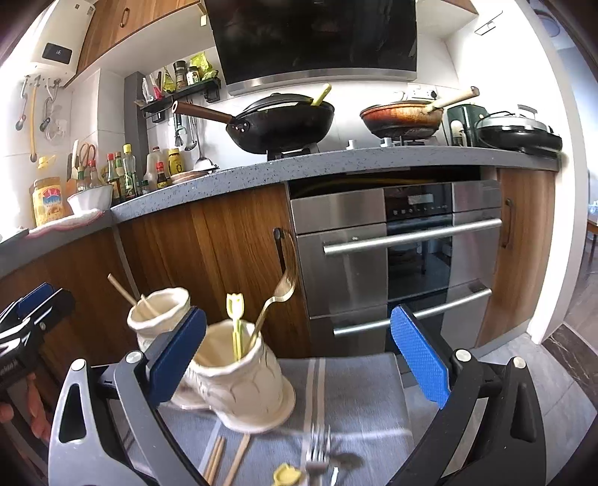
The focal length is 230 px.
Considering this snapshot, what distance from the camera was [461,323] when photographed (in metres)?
0.564

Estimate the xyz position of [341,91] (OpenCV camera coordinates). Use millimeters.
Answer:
(208, -711, 884)

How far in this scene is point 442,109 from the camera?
1.853 feet

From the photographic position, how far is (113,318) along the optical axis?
16.72 inches

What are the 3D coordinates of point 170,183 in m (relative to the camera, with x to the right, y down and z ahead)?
(-0.559, -0.273, 0.891)

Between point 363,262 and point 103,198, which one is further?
point 103,198

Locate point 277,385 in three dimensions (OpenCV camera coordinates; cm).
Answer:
(-1.9, 14.3, 20.2)

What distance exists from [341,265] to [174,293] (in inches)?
14.11

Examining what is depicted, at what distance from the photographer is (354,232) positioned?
19.10 inches

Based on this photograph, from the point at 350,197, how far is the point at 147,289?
22.63 inches

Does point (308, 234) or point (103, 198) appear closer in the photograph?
point (308, 234)

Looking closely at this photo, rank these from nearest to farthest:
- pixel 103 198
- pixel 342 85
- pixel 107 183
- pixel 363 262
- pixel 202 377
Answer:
1. pixel 202 377
2. pixel 363 262
3. pixel 103 198
4. pixel 107 183
5. pixel 342 85

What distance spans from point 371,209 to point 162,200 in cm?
45.5

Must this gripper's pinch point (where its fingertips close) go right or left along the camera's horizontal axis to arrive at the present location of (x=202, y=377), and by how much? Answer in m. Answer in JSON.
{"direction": "left", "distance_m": 0.087}

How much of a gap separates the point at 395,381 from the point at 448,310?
0.444 m

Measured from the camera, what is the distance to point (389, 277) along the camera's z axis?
0.518 meters

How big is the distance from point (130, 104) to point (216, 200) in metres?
0.964

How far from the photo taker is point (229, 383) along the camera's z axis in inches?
6.75

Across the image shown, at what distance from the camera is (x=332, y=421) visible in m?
0.204

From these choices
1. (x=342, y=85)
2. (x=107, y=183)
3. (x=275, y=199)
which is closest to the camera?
(x=275, y=199)

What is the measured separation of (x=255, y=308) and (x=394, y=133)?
2.257ft

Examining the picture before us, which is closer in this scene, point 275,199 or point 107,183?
point 275,199

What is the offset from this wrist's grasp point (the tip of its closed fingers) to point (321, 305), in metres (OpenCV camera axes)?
(0.061, 0.108, 0.409)

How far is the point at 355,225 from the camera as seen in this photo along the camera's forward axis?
484 millimetres

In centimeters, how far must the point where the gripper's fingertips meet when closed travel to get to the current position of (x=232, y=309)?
13.0

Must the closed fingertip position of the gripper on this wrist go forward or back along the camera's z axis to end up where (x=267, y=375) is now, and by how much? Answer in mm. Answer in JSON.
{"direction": "forward", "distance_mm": 64}

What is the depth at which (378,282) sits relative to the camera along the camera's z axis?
520 mm
